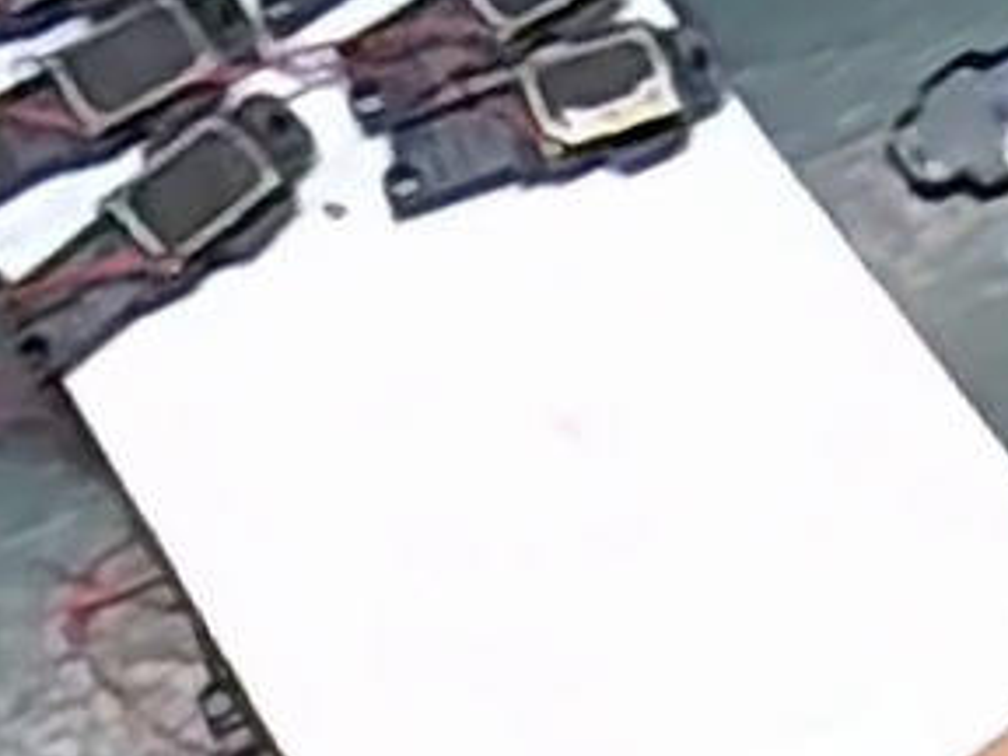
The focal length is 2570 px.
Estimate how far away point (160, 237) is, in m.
0.28
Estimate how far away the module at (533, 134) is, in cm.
28.8
